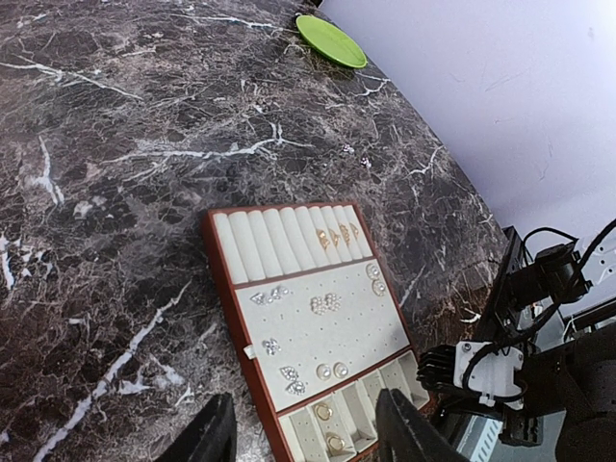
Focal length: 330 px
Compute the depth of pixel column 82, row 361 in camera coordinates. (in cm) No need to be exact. Pixel column 82, row 361 sits about 16 cm away.
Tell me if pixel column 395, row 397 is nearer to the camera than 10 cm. Yes.
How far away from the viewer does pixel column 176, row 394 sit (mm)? 187 mm or so.
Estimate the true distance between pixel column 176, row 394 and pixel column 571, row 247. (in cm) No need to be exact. Close to 51 cm.
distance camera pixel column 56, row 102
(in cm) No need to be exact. Roughly 23 cm from the viewpoint.
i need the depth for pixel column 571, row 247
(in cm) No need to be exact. 37 cm.
